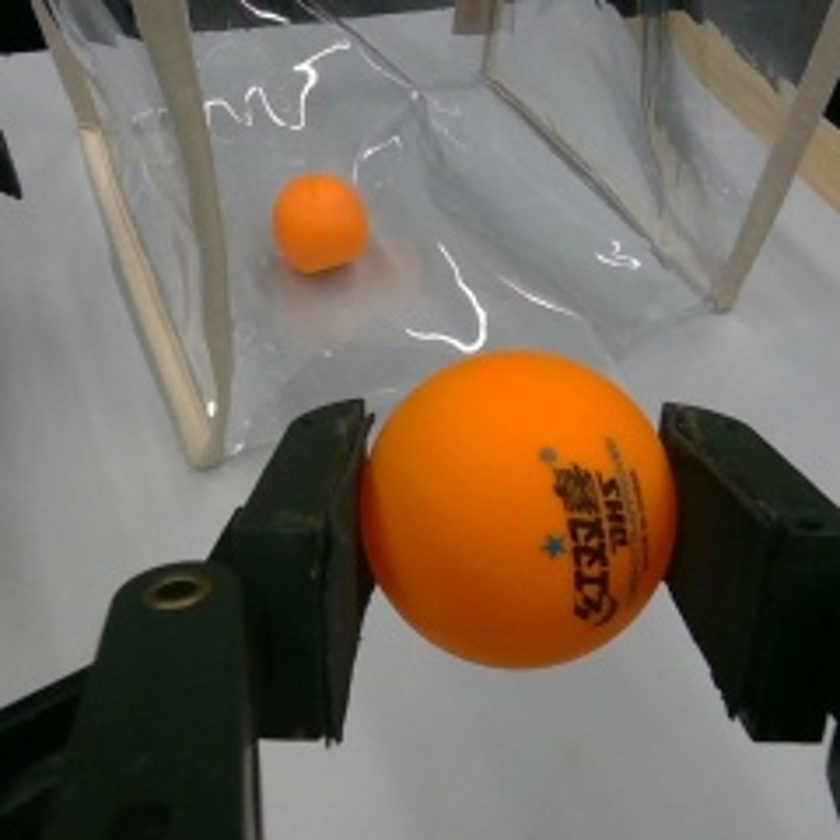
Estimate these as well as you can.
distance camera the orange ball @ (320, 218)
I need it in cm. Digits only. 30
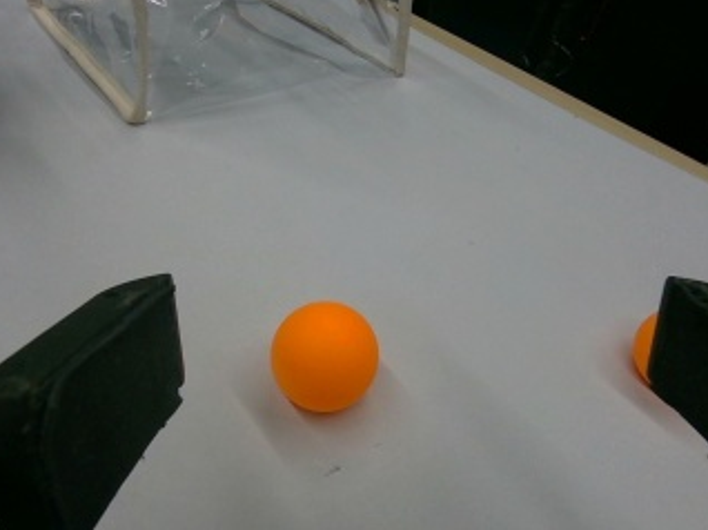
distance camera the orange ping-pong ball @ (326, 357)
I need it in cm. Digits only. 16
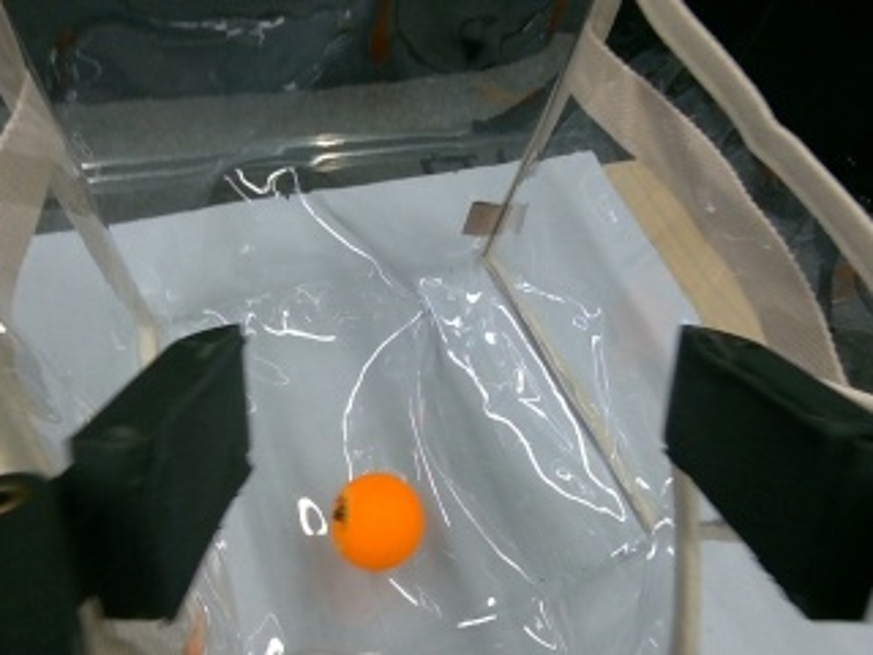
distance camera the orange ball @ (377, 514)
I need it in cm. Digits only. 26
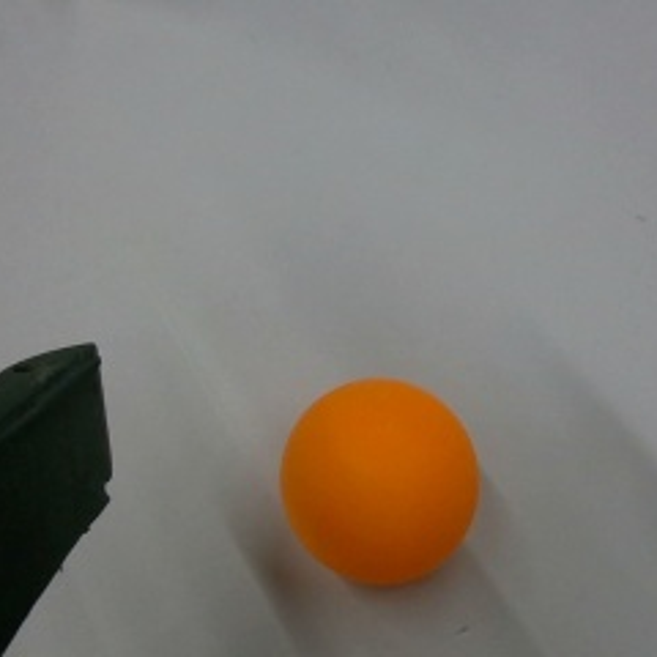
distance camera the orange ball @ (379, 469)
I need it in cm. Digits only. 10
